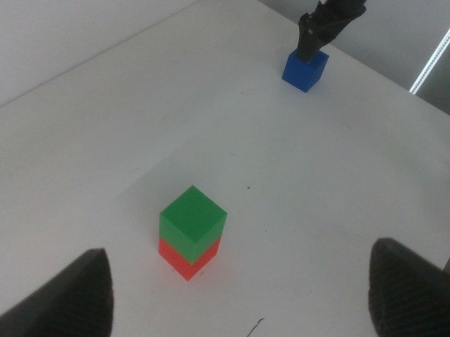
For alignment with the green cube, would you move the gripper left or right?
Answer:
Left
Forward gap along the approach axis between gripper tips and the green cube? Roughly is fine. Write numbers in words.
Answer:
Twenty-seven centimetres
